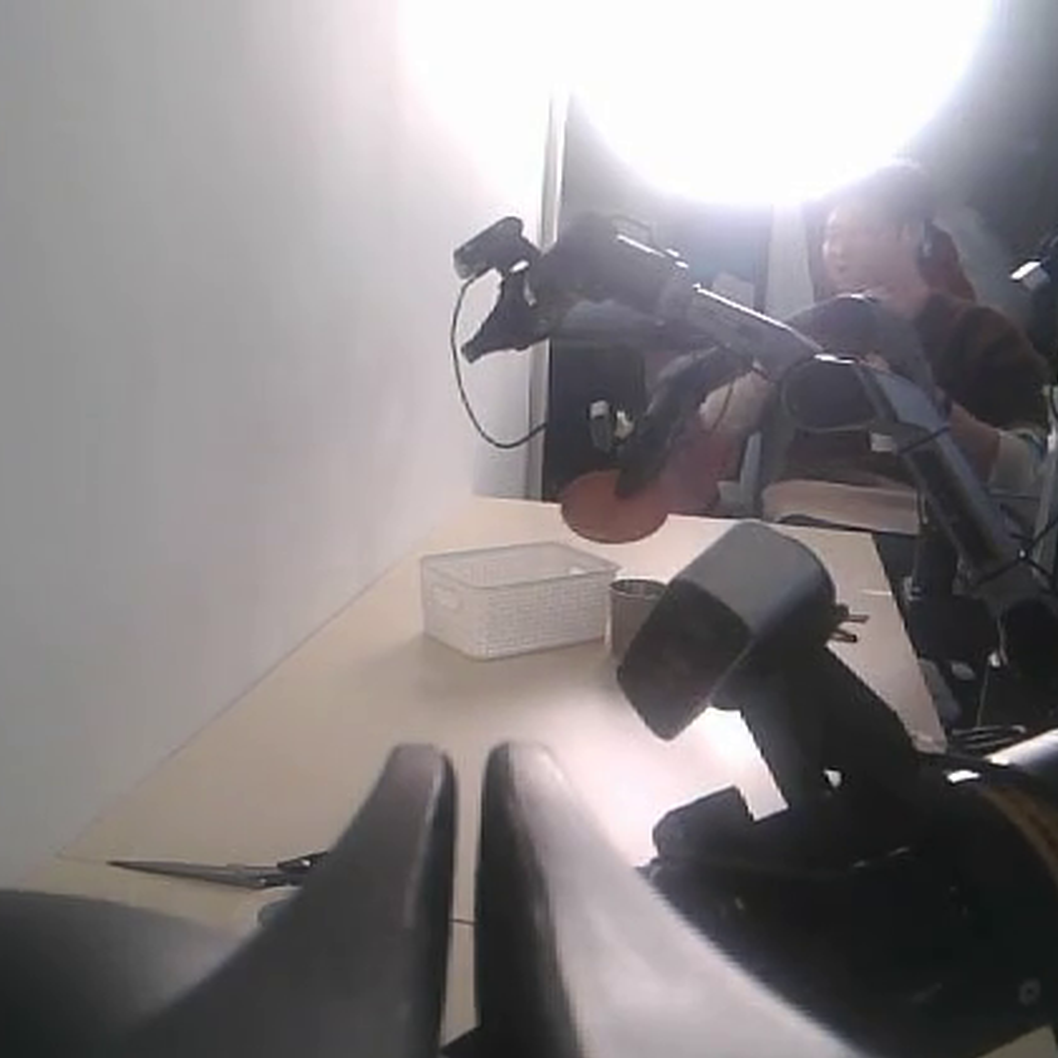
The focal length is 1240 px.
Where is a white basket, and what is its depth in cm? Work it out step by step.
Location: (497, 603)
Edge pixels: (425, 610), (608, 590)
Span in pixels = √((608 - 425)² + (610 - 590)²) = 184 px
Real span ≈ 18.5 cm
Depth = focal length × real span / span in pixels = 1240 × 18.5 / 184 = 124.7 cm
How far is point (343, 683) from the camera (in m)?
1.066
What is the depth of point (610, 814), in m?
0.884
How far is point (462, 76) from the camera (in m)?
1.479
